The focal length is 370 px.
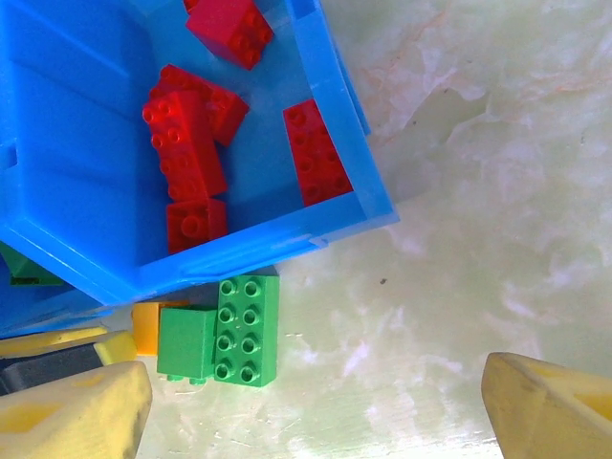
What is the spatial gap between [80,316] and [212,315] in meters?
0.086

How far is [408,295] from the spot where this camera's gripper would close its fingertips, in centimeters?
12.8

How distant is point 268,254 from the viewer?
19.7 centimetres

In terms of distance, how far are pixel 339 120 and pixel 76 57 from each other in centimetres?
17.5

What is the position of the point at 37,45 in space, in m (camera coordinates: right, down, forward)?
(-0.138, -0.094, 0.187)

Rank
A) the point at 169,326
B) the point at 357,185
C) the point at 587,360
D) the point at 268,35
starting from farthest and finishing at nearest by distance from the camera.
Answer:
the point at 268,35 → the point at 169,326 → the point at 587,360 → the point at 357,185

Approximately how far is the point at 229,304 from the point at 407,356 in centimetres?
10.6

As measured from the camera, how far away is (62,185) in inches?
6.81

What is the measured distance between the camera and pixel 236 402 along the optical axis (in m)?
0.235

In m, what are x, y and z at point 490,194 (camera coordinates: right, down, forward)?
(0.099, -0.019, 0.202)

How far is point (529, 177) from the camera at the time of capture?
196mm

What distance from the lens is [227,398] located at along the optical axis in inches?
9.33

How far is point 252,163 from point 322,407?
159 millimetres

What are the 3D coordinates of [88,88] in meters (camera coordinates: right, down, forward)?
(-0.125, -0.081, 0.210)

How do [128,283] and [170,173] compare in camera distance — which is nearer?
[128,283]

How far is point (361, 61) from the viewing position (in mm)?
234

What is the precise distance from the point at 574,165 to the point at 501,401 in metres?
0.158

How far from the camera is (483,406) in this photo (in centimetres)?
19.1

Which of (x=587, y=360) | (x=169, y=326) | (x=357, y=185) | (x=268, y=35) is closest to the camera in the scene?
(x=357, y=185)

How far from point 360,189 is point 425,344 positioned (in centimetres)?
10.4

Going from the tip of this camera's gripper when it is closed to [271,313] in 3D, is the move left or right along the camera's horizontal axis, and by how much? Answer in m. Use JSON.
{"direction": "left", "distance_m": 0.024}

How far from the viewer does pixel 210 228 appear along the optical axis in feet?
0.741

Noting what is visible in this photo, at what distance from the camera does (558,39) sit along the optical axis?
199mm

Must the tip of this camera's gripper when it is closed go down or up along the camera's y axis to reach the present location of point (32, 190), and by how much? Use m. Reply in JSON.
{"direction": "up", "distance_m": 0.053}

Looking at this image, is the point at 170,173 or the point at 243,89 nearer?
the point at 170,173

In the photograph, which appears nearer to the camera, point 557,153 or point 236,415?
point 557,153

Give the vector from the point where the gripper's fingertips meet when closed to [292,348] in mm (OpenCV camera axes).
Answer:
(-12, 36, 134)
